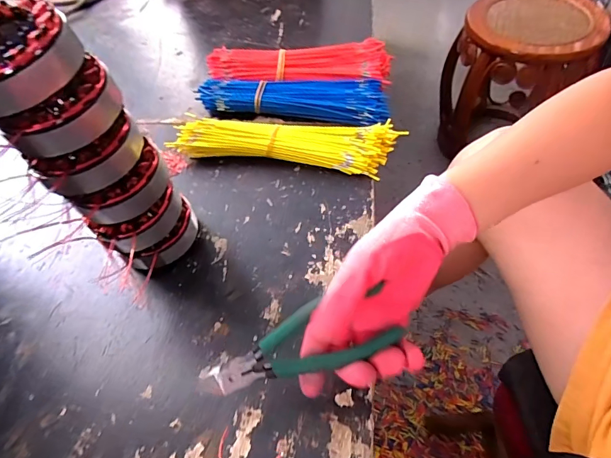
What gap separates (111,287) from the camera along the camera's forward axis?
16.08 inches

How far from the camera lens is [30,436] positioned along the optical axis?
0.335 meters

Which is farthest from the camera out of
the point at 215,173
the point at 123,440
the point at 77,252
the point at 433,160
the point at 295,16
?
the point at 433,160

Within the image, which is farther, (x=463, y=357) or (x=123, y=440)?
(x=463, y=357)

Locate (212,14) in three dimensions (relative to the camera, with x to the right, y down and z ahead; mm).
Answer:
(-169, -389, 742)

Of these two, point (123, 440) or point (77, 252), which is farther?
point (77, 252)

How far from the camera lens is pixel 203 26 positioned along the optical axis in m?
0.723

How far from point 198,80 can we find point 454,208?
0.471 meters

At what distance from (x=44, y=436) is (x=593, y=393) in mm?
504

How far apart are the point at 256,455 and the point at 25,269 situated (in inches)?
12.89

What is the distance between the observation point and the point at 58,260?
442mm

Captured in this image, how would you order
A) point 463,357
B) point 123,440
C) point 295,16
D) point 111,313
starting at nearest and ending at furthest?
point 123,440 < point 111,313 < point 295,16 < point 463,357

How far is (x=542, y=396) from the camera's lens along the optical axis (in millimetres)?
468

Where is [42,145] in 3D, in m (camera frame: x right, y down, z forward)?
(-0.186, -0.059, 0.287)

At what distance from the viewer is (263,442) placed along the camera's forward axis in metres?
0.312

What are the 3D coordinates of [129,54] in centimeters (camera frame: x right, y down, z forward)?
(-29.5, -29.2, 68.3)

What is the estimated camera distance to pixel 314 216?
1.450 feet

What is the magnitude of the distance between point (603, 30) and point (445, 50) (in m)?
0.719

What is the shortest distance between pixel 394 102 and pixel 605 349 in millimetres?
1140

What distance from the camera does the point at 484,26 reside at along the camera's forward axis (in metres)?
0.949

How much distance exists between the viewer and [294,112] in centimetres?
53.5

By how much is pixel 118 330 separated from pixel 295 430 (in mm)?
196

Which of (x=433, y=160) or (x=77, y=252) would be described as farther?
(x=433, y=160)
